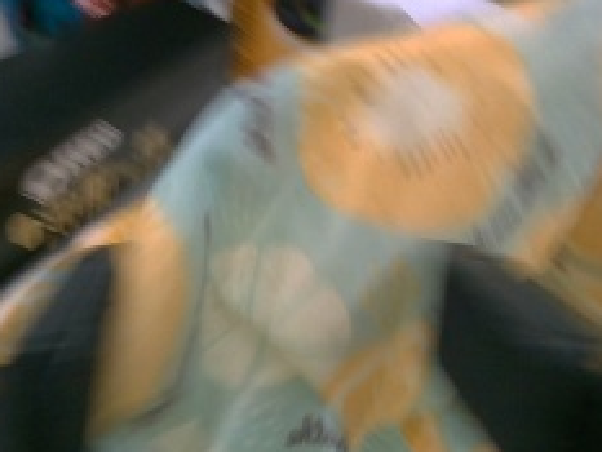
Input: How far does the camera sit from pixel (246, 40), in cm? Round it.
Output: About 26 cm from the camera.
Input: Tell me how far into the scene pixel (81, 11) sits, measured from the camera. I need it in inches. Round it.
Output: It's 10 in away.
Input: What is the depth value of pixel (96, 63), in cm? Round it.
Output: It's about 20 cm away.
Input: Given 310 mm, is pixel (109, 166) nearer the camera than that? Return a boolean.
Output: true
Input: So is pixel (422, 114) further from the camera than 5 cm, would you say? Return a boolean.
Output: true
